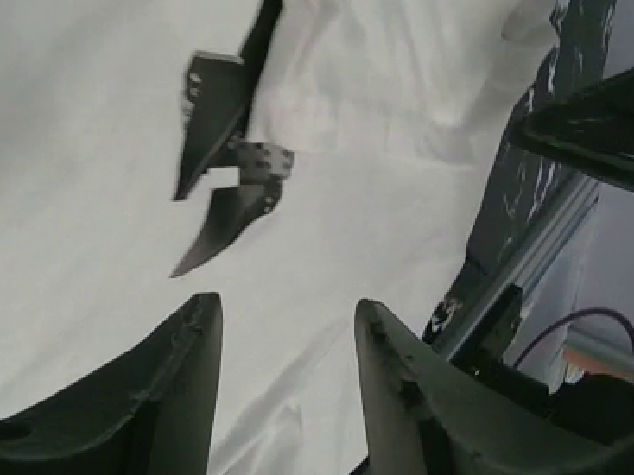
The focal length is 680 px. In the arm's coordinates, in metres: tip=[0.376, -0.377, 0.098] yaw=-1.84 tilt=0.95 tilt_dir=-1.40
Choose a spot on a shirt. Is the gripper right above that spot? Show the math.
Shirt: pixel (2, 149)
Where the gripper would land: (67, 201)
Offset right in the image ≈ -0.015 m
Offset up in the image ≈ 0.022 m
Image right, in the arm's axes = (cos(yaw), sin(yaw)) = (cos(-1.84), sin(-1.84)) = (-0.266, -0.964)
Image up, in the arm's axes = (-sin(yaw), cos(yaw)) = (0.964, -0.266)
Move = offset right × image right + offset up × image up = -0.015 × (-0.266, -0.964) + 0.022 × (0.964, -0.266) = (0.025, 0.009) m
New position = tip + move = (0.376, -0.377) + (0.025, 0.009) = (0.401, -0.368) m
Distance to move = √(0.025² + 0.009²) = 0.027 m
Lined up (within 0.02 m)? 0.027 ≥ 0.02, so no
